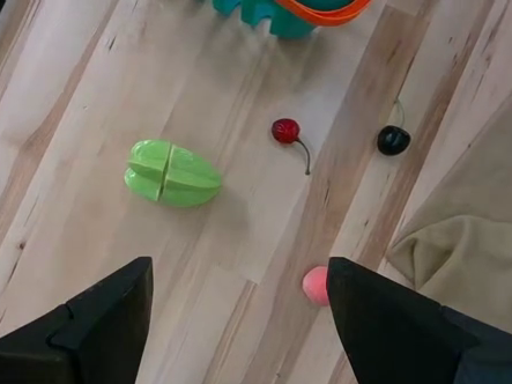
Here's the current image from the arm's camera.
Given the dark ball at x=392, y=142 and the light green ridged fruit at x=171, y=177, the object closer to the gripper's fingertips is the light green ridged fruit.
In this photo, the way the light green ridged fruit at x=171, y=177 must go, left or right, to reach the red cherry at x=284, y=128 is right.
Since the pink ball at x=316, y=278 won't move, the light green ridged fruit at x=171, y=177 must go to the right in the image to meet it.
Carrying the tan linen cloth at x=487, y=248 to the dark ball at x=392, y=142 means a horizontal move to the left in the frame.
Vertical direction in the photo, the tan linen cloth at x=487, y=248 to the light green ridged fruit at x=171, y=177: up.
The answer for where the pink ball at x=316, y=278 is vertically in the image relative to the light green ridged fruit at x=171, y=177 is down.
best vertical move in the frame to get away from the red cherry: down
